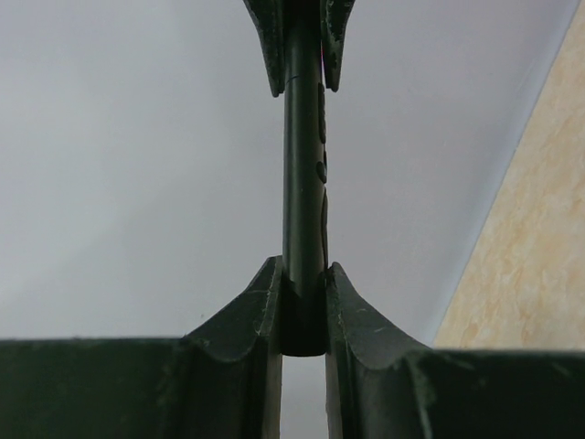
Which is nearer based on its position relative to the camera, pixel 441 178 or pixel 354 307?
pixel 354 307

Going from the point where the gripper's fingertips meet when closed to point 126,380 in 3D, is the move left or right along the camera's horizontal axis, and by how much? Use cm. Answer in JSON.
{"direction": "left", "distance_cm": 1.8}

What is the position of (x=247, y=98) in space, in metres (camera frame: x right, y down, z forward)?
(-0.065, -0.174, 0.568)

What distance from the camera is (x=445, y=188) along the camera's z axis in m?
0.599

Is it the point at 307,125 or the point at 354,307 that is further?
the point at 307,125

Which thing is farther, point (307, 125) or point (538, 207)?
point (538, 207)

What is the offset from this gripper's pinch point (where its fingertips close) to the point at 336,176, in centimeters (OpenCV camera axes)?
(6.3, -8.5, 44.9)

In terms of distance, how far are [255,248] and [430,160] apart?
0.978 feet

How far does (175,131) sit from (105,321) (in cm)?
32.4

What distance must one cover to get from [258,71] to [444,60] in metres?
0.268

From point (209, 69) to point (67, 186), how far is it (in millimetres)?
272

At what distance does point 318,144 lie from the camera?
128 millimetres

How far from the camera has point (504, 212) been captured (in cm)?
52.8

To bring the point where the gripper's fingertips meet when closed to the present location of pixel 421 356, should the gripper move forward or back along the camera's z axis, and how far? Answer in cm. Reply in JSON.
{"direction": "back", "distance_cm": 10.8}

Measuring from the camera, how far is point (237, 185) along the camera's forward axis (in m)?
0.593

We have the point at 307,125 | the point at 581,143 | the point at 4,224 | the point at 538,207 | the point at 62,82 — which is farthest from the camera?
the point at 4,224

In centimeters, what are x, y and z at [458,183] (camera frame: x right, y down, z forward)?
(25.4, -5.5, 59.6)

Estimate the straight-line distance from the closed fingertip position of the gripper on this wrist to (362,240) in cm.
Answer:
48.1

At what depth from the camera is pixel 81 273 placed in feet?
2.026

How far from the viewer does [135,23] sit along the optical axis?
1.779ft

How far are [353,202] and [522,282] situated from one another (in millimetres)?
255

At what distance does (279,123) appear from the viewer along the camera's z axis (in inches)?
22.72

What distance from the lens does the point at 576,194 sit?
404 mm

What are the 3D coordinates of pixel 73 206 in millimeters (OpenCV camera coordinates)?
(-326, -20, 595)

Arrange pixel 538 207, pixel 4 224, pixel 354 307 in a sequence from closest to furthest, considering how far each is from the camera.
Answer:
pixel 354 307 → pixel 538 207 → pixel 4 224

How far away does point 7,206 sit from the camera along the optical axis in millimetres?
595

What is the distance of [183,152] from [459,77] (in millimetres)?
416
